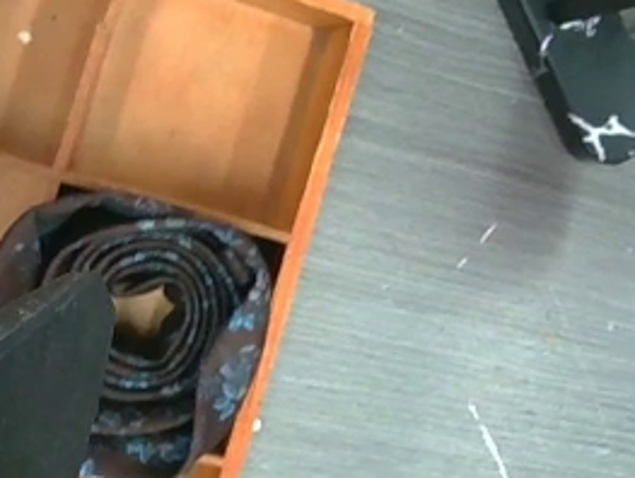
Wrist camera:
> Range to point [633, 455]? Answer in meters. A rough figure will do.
I'd say 0.43 meters.
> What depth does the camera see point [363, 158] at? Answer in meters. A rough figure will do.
Point [363, 158] sits about 0.39 meters away.
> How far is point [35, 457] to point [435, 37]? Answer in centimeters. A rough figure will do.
About 30 centimeters apart.
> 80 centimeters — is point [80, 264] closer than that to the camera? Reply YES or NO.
YES.
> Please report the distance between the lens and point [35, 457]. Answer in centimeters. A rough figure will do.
That's 12 centimeters.
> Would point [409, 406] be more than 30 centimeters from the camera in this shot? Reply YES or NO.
YES.
